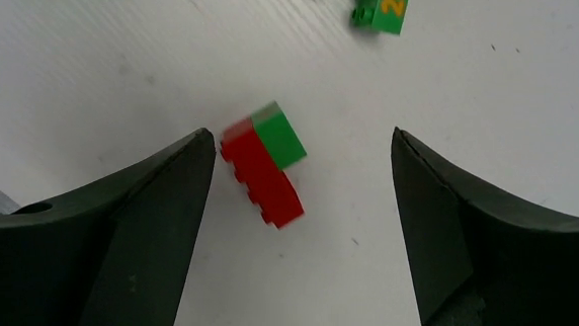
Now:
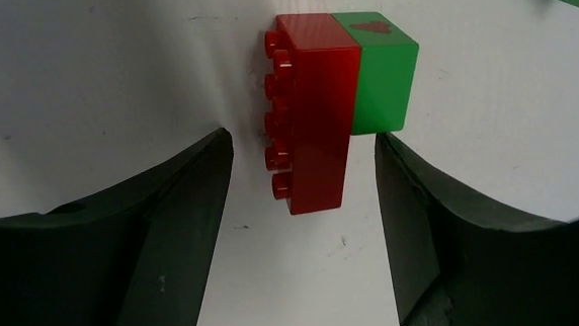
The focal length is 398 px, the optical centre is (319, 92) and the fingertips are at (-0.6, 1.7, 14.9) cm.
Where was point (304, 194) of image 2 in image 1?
[270, 207]
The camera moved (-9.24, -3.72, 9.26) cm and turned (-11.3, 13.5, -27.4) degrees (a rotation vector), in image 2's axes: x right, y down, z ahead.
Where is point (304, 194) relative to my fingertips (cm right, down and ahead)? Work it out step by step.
Same point in image 1: (270, 207)
Lens distortion: small
Without the rotation = (270, 207) rotated by (11.3, -13.5, 27.4) degrees = (144, 74)
Parallax in x = 144 - 304 = -160 px
Pixels from centre = 144 - 319 = -175 px
Depth = (focal length * move right - pixels from centre * move ahead) / parallax = (398 * (-9.24) - (-175) * 9.26) / (-160) = (-3677.52 - (-1620.5)) / (-160) = -2057.02 / (-160) = 12.9 cm
Right of the camera = (x - centre x) * depth / focal length = (304 - 319) * 12.9 / 398 = -0.5 cm
Down from the camera = (y - centre y) * depth / focal length = (194 - 92) * 12.9 / 398 = 3.3 cm
From the fingertips = (right, down, depth) - fingertips = (-0.5, 3.3, 12.9) - (-0.6, 1.7, 14.9) = (0.1, 1.6, -2.0) cm
Between the fingers? maybe
